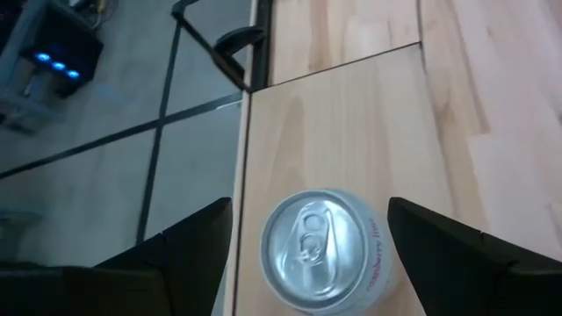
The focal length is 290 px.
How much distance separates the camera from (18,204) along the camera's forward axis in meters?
2.24

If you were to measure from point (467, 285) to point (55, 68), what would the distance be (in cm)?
307.4

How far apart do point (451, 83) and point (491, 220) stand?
14.5 cm

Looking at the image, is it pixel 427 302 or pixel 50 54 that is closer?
pixel 427 302

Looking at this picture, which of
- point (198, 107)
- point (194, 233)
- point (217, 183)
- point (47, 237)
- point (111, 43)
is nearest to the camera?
point (194, 233)

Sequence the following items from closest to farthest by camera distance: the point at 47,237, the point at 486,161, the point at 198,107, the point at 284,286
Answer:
the point at 284,286 → the point at 486,161 → the point at 198,107 → the point at 47,237

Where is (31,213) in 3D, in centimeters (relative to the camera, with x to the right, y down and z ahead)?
(-190.9, 39.7, 212.7)

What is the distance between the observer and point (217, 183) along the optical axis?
1378 mm

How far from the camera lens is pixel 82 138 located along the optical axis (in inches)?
88.03

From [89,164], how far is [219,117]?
3.875 feet

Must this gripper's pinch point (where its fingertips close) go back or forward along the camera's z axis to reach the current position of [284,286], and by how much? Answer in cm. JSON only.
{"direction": "forward", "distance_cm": 2.2}

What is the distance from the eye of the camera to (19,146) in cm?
262.9

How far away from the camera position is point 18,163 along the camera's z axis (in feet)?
8.23

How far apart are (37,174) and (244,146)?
282.0 cm

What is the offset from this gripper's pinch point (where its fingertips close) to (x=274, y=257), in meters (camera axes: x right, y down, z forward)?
(-0.015, 0.029, 0.032)

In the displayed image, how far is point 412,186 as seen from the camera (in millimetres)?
236

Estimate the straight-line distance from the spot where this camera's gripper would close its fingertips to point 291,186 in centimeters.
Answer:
18.2

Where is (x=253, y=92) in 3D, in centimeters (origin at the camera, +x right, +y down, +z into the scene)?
(-4.5, -10.2, 42.2)

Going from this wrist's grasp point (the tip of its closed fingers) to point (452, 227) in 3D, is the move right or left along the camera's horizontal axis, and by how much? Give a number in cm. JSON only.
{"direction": "right", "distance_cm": 3.6}

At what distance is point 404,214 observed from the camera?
93 mm

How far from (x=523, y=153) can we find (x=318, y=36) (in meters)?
0.29

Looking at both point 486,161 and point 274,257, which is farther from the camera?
point 486,161

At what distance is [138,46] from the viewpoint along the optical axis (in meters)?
2.37

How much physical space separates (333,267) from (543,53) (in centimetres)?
30.3

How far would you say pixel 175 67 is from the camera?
1966 millimetres

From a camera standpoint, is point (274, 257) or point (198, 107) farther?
point (198, 107)

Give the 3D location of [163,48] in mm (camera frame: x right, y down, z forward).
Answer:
(-909, -854, 2144)
